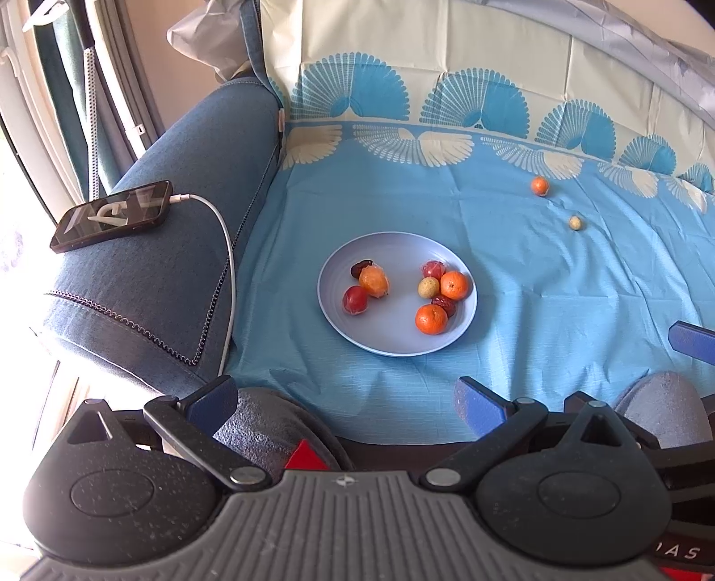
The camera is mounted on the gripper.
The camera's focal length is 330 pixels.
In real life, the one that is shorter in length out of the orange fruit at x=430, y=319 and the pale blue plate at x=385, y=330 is the orange fruit.
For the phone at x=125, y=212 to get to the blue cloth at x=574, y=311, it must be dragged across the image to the right.
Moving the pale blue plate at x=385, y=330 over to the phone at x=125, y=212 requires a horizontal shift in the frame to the left.
